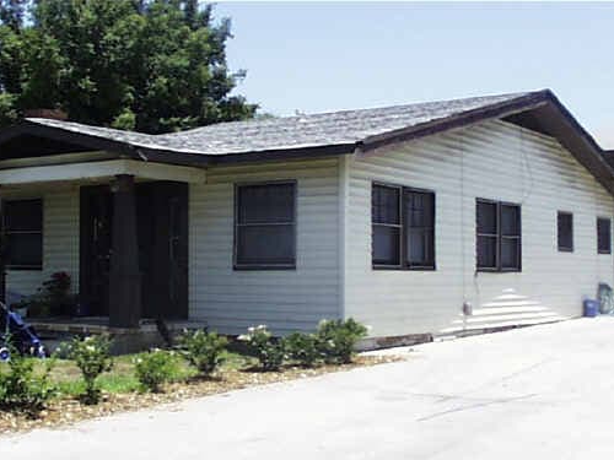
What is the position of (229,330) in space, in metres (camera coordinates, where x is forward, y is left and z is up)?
(14.65, 1.21, -1.57)

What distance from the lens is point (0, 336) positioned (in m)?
12.7

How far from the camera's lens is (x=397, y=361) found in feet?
42.6

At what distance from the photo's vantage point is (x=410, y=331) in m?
15.3

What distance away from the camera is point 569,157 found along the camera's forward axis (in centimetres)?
2140

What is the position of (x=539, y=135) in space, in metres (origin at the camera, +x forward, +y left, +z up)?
(20.02, -4.94, 2.01)

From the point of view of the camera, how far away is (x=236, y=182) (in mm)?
14712

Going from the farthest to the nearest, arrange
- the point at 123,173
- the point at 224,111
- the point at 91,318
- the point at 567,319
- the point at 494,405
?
the point at 224,111 → the point at 567,319 → the point at 91,318 → the point at 123,173 → the point at 494,405

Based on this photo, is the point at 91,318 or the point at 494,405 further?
the point at 91,318

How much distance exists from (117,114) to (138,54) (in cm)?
188

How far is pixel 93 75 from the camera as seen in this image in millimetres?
26040

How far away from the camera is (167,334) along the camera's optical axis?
1379cm

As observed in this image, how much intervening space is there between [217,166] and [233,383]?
4657mm

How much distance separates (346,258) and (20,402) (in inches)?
241

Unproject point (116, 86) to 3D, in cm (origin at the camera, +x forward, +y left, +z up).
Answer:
(2604, 529, 398)

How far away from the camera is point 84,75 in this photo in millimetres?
25914

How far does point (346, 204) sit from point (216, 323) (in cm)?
295

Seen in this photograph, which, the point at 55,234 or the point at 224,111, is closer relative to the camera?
the point at 55,234

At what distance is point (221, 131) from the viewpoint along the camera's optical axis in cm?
1785

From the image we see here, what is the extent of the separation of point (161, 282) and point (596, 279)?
12.0 metres

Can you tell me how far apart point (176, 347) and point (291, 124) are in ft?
16.4

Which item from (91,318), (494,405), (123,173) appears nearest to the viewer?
(494,405)
